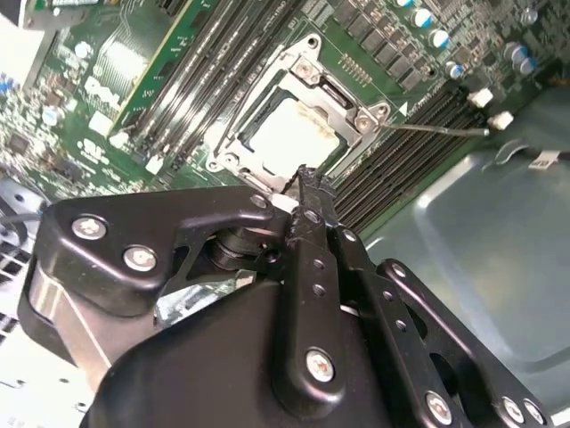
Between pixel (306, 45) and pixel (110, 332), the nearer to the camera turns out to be pixel (110, 332).
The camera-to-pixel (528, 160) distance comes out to 0.189 m.
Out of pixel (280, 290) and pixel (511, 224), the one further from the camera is pixel (511, 224).
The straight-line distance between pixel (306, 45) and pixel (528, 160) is 0.135 m.
